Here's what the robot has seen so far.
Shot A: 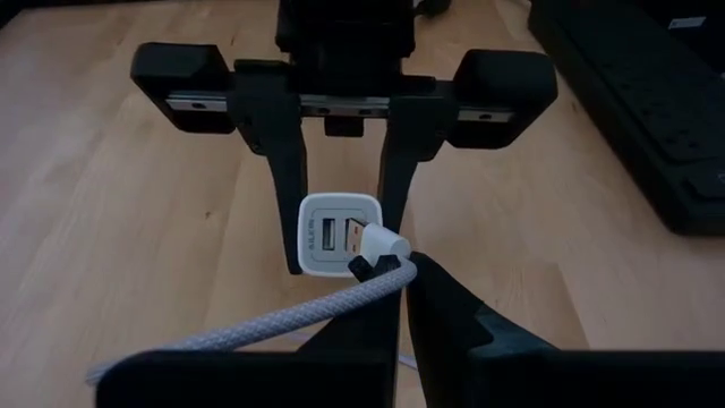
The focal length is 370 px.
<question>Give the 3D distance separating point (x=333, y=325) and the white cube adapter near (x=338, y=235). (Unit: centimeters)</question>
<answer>8.6</answer>
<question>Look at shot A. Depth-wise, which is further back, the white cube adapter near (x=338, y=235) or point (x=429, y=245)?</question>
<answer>point (x=429, y=245)</answer>
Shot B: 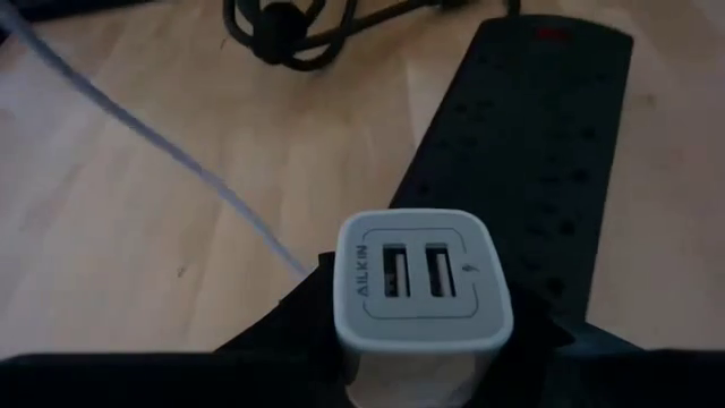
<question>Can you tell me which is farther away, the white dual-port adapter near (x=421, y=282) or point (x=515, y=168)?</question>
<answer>point (x=515, y=168)</answer>
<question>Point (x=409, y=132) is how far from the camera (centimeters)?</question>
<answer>25.3</answer>
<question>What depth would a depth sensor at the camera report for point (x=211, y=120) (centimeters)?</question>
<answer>29.5</answer>
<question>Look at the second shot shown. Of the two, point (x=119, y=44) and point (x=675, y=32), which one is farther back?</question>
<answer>point (x=119, y=44)</answer>
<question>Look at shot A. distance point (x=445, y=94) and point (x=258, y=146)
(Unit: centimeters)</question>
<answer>9.6</answer>
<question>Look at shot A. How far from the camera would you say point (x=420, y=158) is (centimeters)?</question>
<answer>18.1</answer>
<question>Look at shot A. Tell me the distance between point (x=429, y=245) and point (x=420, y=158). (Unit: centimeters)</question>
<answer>8.3</answer>
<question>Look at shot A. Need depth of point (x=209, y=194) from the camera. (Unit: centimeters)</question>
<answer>27.9</answer>
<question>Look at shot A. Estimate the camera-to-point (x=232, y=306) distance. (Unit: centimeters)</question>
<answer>22.8</answer>
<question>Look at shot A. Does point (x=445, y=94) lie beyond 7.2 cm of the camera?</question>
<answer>yes</answer>
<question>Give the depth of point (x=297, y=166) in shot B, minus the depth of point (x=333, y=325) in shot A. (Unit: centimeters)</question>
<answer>18.7</answer>
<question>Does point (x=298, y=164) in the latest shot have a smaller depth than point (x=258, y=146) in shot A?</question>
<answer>no</answer>
